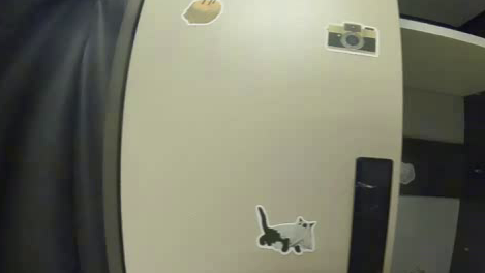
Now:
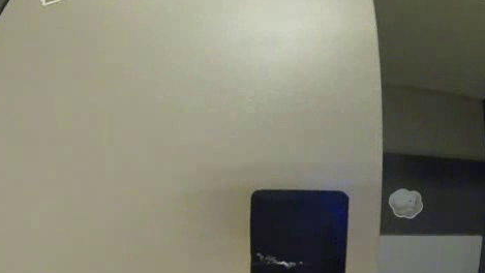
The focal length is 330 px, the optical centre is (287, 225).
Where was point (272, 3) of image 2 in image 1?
[350, 60]
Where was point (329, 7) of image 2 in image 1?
[379, 66]
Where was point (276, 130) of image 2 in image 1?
[353, 131]
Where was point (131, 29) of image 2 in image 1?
[269, 63]
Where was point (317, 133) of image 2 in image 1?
[372, 134]
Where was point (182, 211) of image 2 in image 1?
[306, 168]
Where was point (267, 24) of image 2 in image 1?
[348, 73]
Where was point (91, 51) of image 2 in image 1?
[242, 72]
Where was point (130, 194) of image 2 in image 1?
[277, 158]
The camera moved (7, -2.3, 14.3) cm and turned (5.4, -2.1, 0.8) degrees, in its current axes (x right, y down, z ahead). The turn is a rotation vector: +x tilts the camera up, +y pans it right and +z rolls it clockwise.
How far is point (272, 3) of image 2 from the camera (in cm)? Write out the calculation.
Match in image 1: (350, 60)
Lens distortion: too large to triangulate
Depth by eye ≈ 12.3 cm
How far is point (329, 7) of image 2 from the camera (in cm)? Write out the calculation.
Match in image 1: (379, 66)
Lens distortion: too large to triangulate
Depth by eye ≈ 12.3 cm
